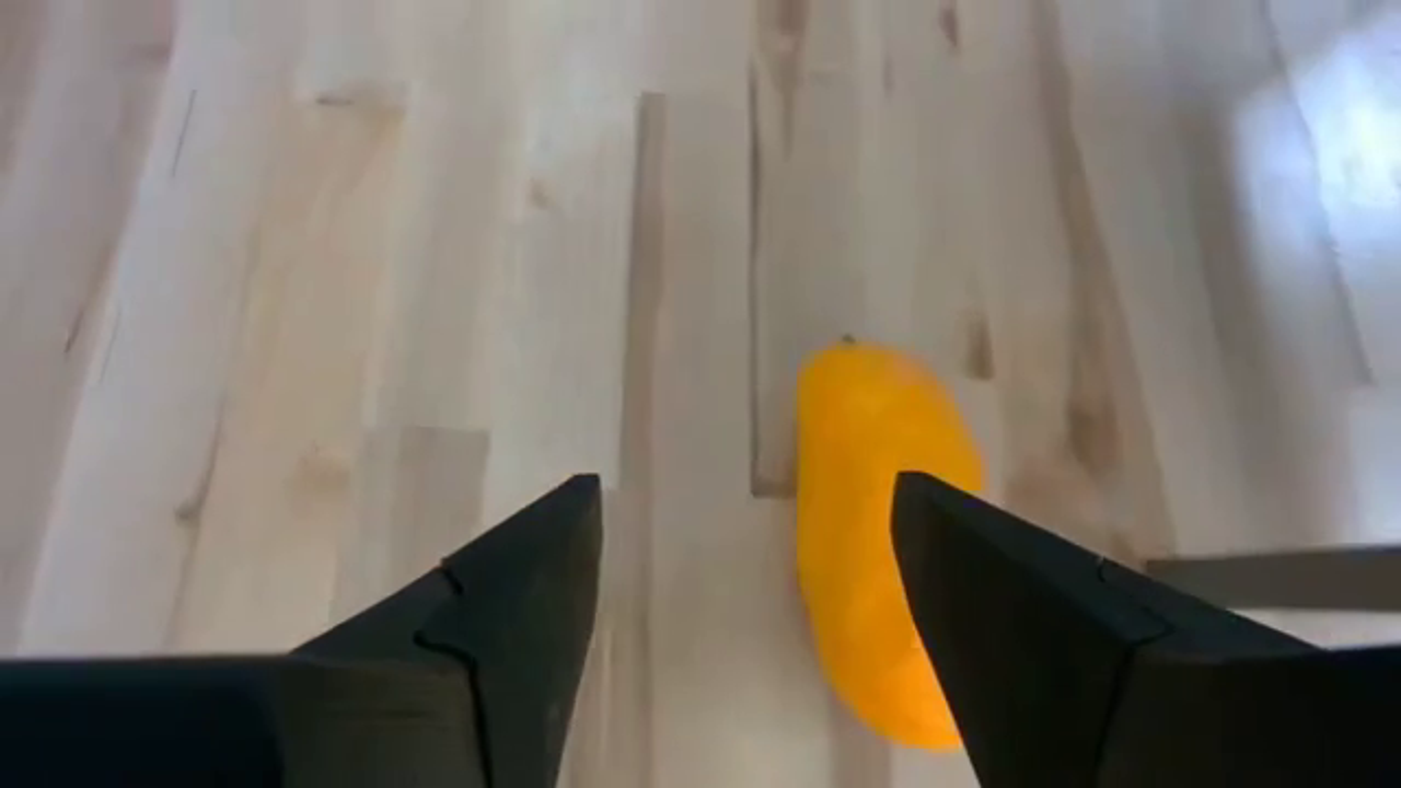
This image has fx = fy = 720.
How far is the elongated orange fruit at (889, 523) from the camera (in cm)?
20.1
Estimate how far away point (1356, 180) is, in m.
0.29
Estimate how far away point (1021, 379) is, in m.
0.25
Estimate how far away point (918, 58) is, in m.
0.29
